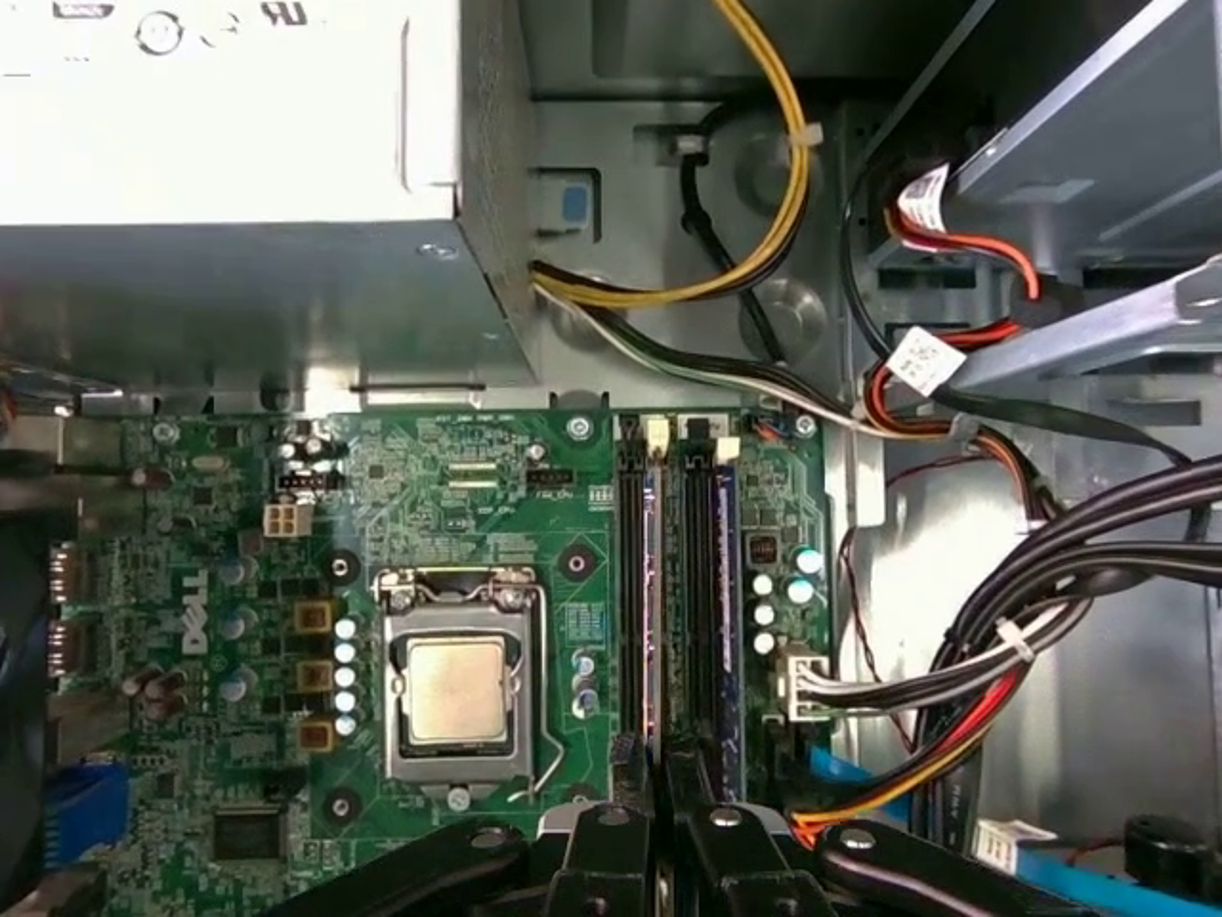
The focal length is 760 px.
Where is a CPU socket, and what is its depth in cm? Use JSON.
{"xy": [461, 625], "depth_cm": 23.5}
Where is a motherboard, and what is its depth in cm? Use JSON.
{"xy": [375, 629], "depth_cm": 23.7}
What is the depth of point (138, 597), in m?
0.239
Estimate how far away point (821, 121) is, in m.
0.257
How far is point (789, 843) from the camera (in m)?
0.102
